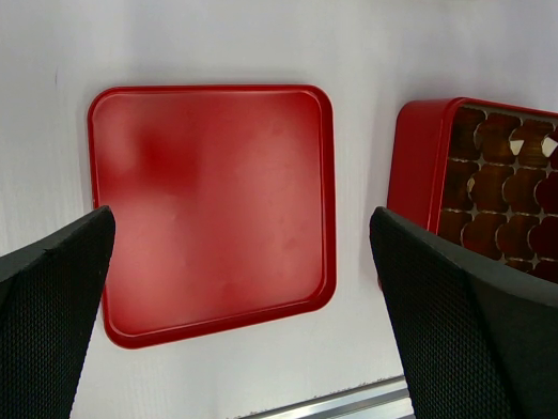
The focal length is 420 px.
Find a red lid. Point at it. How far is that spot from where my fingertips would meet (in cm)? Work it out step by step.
Where the fingertips would meet: at (241, 220), depth ≈ 14.9 cm
Red lid: at (213, 176), depth ≈ 31.7 cm
Forward = object depth − fingertip depth = 31.7 − 14.9 = 16.8 cm
Right of the fingertips ≈ -2.5 cm
Down from the fingertips ≈ -1.2 cm
Total distance = √(forward² + right² + down²) = √(16.8² + (-2.5)² + (-1.2)²) = 17.0 cm
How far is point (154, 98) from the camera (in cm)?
29.6
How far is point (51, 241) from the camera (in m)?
0.111
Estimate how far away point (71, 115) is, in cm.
27.9
